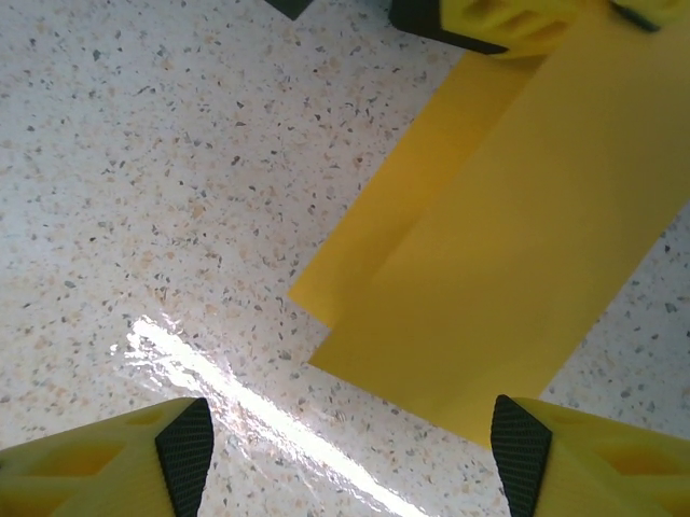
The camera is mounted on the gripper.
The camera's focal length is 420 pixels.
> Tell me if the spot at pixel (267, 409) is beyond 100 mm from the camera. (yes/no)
Yes.
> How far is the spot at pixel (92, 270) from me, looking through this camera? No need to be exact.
166 mm.
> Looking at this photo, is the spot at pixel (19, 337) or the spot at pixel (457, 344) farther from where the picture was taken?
The spot at pixel (19, 337).
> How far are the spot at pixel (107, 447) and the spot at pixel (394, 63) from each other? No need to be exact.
151 mm.
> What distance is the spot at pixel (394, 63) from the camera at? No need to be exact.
160 mm.
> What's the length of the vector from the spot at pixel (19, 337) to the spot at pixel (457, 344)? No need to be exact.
169 mm.
